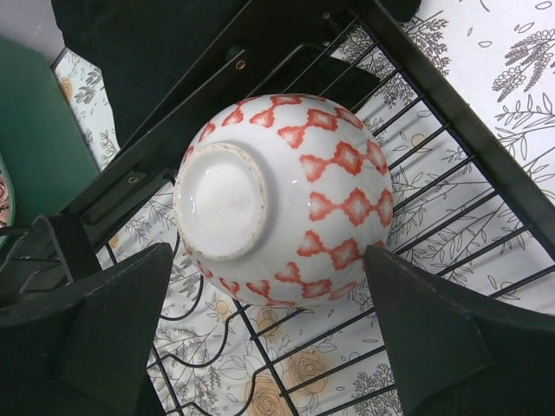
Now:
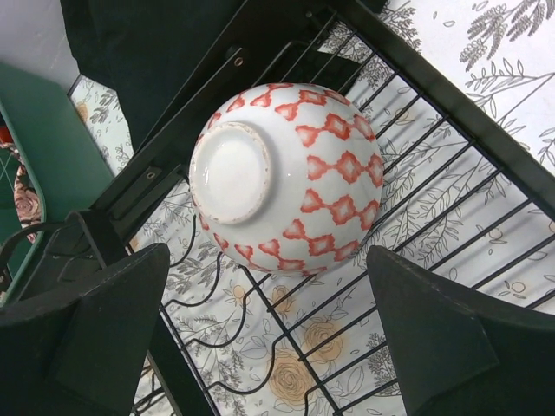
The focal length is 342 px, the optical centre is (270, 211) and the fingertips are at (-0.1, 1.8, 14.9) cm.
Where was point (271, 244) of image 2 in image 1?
[261, 284]
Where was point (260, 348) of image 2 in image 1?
[240, 369]
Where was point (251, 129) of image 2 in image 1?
[249, 156]
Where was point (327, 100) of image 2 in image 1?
[338, 123]
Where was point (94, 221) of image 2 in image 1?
[65, 227]
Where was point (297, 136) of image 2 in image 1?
[300, 168]
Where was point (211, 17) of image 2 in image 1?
[213, 6]
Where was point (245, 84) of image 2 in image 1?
[247, 88]
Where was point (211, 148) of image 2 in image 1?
[201, 170]
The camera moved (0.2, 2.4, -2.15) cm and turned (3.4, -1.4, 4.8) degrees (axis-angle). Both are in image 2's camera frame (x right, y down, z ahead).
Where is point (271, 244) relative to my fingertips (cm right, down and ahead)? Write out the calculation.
In image 1: (261, 284)
Lens distortion: small
Without the rotation = (261, 284) rotated by (-3.4, 1.4, -4.8) degrees = (276, 306)
Shift in y = 306 - 244 = 62 px
Pixels from centre = 306 - 211 = 95 px
Depth = (focal length · move down - pixels from centre · move ahead) / shift = (342 · 2.4 - 95 · (-2.15)) / 62 = (820.8 - (-204.25)) / 62 = 1025.05 / 62 = 16.5 cm
Right of the camera = (x - centre x) · depth / focal length = (271 - 270) · 16.5 / 342 = 0.0 cm
Down from the camera = (y - centre y) · depth / focal length = (244 - 211) · 16.5 / 342 = 1.6 cm
Offset = (right, down, depth) - fingertips = (0.0, 1.6, 16.5) - (-0.1, 1.8, 14.9) = (0.1, -0.2, 1.6) cm
Would the fingertips close on that exact spot? maybe
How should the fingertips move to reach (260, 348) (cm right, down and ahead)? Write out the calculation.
In image 1: (240, 369)
Lens distortion: small
Without the rotation = (240, 369) rotated by (-3.4, 1.4, -4.8) degrees = (262, 396)
Shift in y = 396 - 348 = 48 px
Pixels from centre = 396 - 211 = 185 px
Depth = (focal length · move down - pixels from centre · move ahead) / shift = (342 · 2.4 - 185 · (-2.15)) / 48 = (820.8 - (-397.75)) / 48 = 1218.55 / 48 = 25.4 cm
Right of the camera = (x - centre x) · depth / focal length = (260 - 270) · 25.4 / 342 = -0.7 cm
Down from the camera = (y - centre y) · depth / focal length = (348 - 211) · 25.4 / 342 = 10.2 cm
Offset = (right, down, depth) - fingertips = (-0.7, 10.2, 25.4) - (-0.1, 1.8, 14.9) = (-0.6, 8.4, 10.5) cm
Would the fingertips close on that exact spot? no
